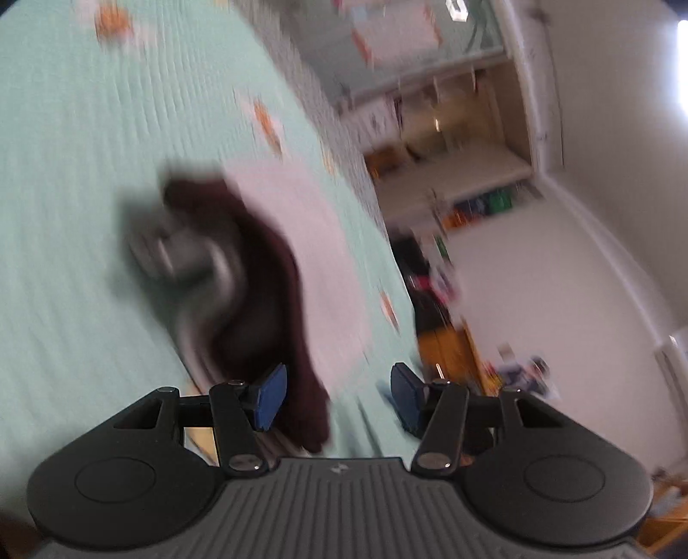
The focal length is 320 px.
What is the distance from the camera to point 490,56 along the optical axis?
5.966 ft

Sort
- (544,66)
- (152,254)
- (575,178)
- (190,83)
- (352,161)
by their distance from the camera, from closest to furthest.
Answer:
(152,254) < (190,83) < (352,161) < (544,66) < (575,178)

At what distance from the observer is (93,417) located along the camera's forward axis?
0.366 feet

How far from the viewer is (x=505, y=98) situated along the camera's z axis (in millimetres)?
2285

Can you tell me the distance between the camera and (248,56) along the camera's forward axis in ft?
1.769

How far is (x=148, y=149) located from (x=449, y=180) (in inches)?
120.87

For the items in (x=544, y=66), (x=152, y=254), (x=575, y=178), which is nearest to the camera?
(x=152, y=254)

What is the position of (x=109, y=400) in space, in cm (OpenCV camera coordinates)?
(-11.6, 5.5, 12.4)

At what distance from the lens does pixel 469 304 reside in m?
2.221

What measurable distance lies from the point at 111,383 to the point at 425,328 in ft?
5.447

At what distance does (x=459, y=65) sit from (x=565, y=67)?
92.8 cm

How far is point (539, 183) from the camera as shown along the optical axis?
2556 mm

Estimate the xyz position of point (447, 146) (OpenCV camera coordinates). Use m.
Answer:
(1.293, -1.727, 3.363)

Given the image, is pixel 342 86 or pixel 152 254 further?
pixel 342 86

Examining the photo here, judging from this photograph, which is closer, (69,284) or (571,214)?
(69,284)

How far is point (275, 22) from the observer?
3.224ft

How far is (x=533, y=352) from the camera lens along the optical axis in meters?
1.783

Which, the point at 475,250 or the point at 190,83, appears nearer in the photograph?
the point at 190,83

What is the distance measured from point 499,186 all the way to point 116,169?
3104 millimetres

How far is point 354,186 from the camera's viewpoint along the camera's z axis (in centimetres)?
111.6

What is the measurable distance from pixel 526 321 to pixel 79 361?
2305 mm

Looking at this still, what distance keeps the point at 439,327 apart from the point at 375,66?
1.907m

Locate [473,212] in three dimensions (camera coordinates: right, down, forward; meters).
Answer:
(1.259, -0.742, 2.728)
